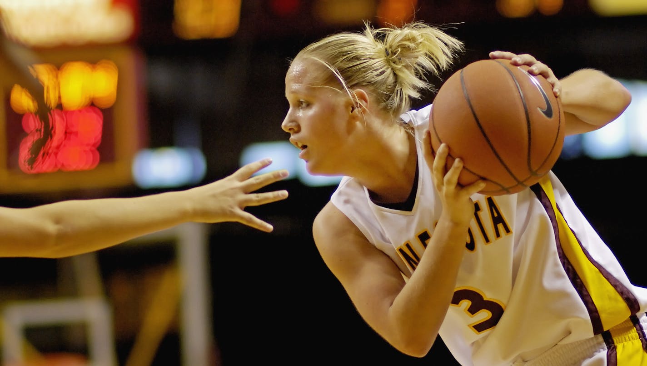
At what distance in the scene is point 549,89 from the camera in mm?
4266

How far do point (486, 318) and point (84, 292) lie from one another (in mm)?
13466

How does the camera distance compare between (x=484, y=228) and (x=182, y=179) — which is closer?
(x=484, y=228)

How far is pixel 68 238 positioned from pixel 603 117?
6.16 ft

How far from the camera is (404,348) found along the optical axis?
166 inches

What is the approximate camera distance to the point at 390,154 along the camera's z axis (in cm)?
490

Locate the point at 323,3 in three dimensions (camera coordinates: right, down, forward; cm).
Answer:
(0, -162, 1327)

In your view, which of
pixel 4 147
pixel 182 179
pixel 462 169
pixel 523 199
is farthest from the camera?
pixel 182 179

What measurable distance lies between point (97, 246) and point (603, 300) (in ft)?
5.28

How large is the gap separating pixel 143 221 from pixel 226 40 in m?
12.7

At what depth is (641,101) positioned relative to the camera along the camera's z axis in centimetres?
1560

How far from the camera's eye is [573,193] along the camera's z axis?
56.0 feet

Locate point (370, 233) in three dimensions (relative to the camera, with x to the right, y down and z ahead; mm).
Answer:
(157, 165, 4848)

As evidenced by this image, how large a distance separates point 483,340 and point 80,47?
9.37m

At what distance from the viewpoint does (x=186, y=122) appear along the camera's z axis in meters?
18.0

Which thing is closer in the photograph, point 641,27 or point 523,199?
point 523,199

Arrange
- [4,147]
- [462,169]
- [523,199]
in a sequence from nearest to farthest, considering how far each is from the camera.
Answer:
[462,169], [523,199], [4,147]

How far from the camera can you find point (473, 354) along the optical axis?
5.04 metres

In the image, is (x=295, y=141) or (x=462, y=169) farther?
(x=295, y=141)

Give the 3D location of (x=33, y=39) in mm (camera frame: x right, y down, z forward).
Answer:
(-2732, -1352, 13828)

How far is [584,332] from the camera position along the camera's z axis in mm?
4602

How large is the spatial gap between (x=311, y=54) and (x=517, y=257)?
0.96 metres

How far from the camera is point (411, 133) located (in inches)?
198
